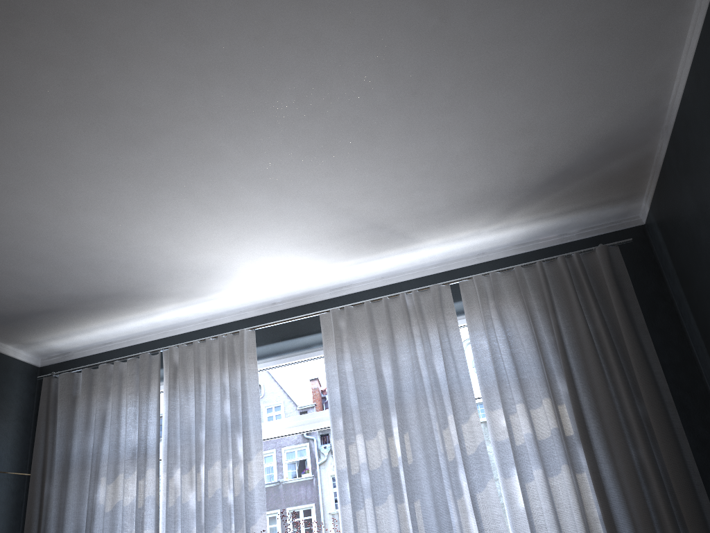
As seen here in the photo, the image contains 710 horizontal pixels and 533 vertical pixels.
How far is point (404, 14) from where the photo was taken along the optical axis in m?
2.19

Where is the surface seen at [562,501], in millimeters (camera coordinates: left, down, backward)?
(-1032, 1118, -3056)

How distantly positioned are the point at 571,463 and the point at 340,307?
62.6 inches

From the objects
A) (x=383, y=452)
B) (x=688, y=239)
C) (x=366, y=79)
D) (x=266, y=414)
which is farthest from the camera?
(x=266, y=414)

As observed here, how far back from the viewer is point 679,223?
123 inches

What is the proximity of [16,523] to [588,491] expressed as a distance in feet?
11.7

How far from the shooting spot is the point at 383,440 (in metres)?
3.47

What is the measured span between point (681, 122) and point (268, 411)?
295 cm

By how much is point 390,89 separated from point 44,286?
2389 mm

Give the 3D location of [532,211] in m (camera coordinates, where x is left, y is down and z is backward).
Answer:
(-1.02, -0.37, -3.53)

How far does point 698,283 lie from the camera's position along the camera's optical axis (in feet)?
10.0

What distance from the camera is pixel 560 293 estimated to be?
3.53m

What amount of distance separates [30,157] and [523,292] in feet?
8.52

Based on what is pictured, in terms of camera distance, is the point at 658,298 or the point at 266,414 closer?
the point at 658,298

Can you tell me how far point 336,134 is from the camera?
272 centimetres

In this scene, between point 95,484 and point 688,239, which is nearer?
point 688,239

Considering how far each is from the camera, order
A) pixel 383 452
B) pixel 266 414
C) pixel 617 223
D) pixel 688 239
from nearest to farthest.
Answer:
pixel 688 239 < pixel 383 452 < pixel 617 223 < pixel 266 414

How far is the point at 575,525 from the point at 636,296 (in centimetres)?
127

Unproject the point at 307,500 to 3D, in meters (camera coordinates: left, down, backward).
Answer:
(0.30, 1.39, -3.83)

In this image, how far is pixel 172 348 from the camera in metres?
4.05

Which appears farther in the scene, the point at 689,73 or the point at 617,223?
the point at 617,223

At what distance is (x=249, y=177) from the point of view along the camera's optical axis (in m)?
2.92

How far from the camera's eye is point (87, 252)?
3.34 m
